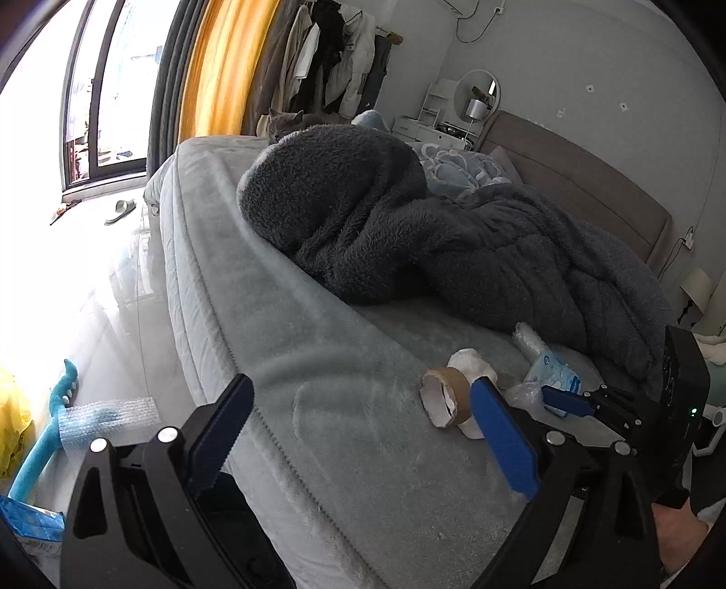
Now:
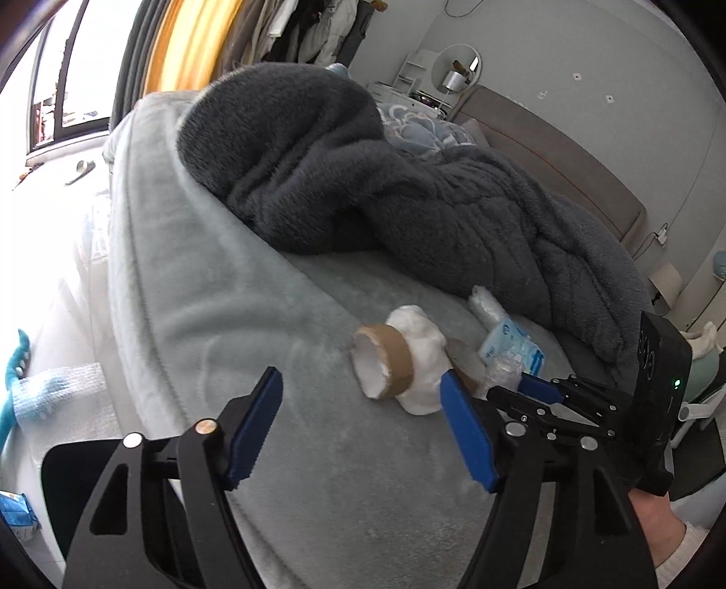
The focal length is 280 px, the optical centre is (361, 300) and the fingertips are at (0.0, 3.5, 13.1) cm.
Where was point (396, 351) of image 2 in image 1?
[460, 389]
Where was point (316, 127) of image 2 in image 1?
[372, 190]
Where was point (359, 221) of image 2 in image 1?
[415, 273]
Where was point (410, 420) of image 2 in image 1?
[470, 444]
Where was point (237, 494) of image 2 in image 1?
[330, 511]
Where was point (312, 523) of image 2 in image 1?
[394, 530]
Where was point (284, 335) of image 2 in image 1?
[363, 380]
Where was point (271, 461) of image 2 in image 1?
[361, 483]
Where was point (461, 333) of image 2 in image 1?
[507, 367]
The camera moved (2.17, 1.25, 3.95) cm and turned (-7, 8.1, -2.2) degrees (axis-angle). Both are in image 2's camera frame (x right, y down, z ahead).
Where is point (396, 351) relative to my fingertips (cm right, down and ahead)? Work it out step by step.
Match in image 1: (460, 389)
Lens distortion: too large to triangulate
Depth ≈ 16.0 cm
Right of the camera = (x − centre x) × depth ÷ focal length = (396 − 361) × 16.0 ÷ 280 = 2.0 cm
Down from the camera = (y − centre y) × depth ÷ focal length = (351 − 300) × 16.0 ÷ 280 = 2.9 cm
From the fingertips = (right, down, depth) − fingertips = (2.0, 2.9, 16.0) − (0.0, 3.5, 13.1) = (2.0, -0.6, 2.9) cm
Is that point where the fingertips would close? no
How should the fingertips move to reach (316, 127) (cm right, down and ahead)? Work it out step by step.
Match in image 1: (372, 190)
Lens distortion: too large to triangulate
Depth ≈ 22.8 cm
Right of the camera ≈ -4.3 cm
Down from the camera ≈ -16.6 cm
From the fingertips = (right, down, depth) − fingertips = (-4.3, -16.6, 22.8) − (0.0, 3.5, 13.1) = (-4.3, -20.1, 9.7) cm
Is that point where the fingertips would close? no
